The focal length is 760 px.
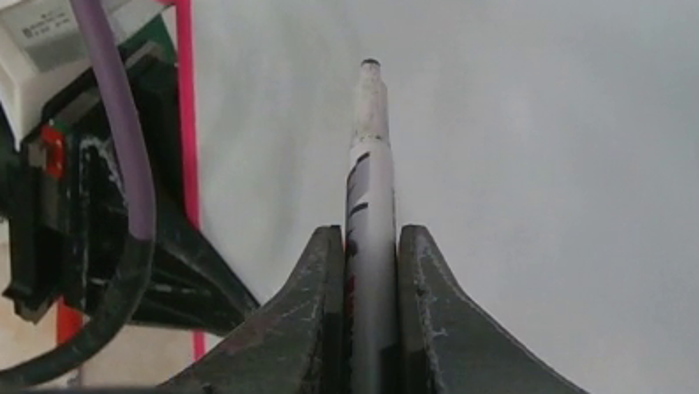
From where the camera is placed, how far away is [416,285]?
0.342ft

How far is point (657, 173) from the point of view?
22.3 cm

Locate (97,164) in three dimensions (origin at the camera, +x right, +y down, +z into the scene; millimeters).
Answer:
(-87, -12, 271)

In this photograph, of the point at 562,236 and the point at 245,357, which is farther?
the point at 562,236

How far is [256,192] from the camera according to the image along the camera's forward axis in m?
0.291

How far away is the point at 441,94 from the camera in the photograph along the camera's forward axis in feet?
0.773

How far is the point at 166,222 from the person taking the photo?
297mm

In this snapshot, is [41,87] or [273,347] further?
[41,87]

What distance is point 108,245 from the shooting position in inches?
11.65

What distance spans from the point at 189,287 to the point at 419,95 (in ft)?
0.438

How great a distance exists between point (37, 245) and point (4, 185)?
25mm

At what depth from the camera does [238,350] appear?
0.280 feet

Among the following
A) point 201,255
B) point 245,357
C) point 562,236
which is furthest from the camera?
point 201,255

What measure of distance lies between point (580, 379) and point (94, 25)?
20.4 cm

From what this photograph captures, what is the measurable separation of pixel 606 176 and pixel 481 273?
0.062m

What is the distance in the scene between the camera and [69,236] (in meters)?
0.291

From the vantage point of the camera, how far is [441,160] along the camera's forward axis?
0.250 m

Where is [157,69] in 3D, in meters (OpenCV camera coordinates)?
(-0.072, -0.048, 0.289)

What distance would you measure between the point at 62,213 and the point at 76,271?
0.097 ft

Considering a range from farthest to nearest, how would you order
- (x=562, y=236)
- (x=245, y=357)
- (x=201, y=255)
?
1. (x=201, y=255)
2. (x=562, y=236)
3. (x=245, y=357)

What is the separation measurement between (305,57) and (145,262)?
0.266 feet

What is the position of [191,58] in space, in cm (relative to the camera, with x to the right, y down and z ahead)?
(-5.5, -4.8, 26.6)
